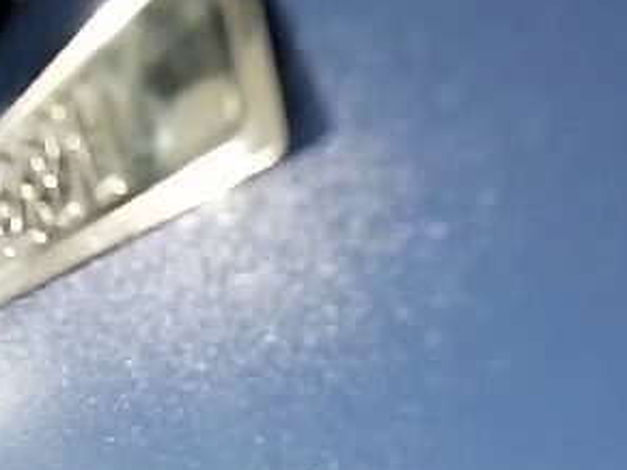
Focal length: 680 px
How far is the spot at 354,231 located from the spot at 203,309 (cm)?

2.0

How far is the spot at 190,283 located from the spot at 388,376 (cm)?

2.4

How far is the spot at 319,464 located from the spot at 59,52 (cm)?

5.9

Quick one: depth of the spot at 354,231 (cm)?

6.4

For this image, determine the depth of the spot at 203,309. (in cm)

7.5

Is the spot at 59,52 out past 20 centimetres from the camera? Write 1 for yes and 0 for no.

0

